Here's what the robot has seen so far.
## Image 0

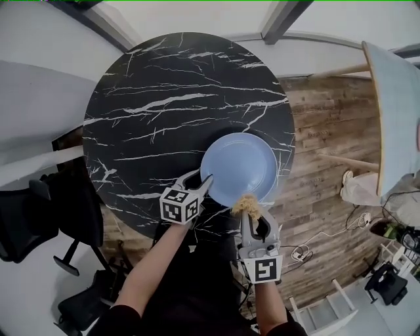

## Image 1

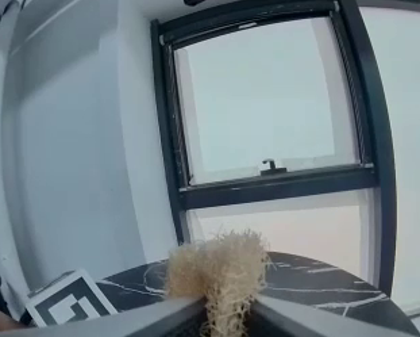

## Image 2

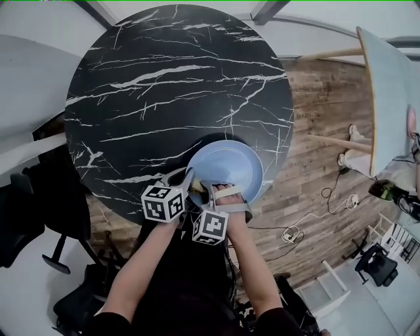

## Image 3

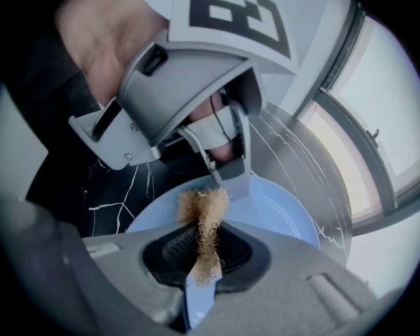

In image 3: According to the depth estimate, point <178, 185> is 0.133 m from the camera.
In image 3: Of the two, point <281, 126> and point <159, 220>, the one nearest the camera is point <159, 220>.
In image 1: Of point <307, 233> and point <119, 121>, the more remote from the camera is point <307, 233>.
